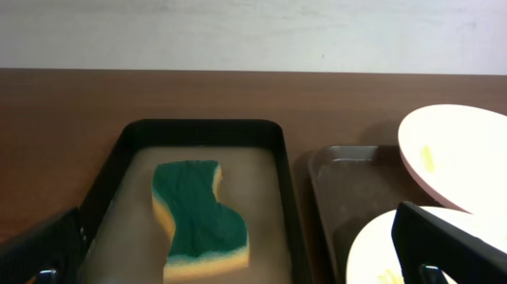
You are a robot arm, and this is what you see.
[INFO] viewer distance to the back plate located at (473, 163): 15 inches
[INFO] the back plate located at (473, 163) horizontal side vs hand: right
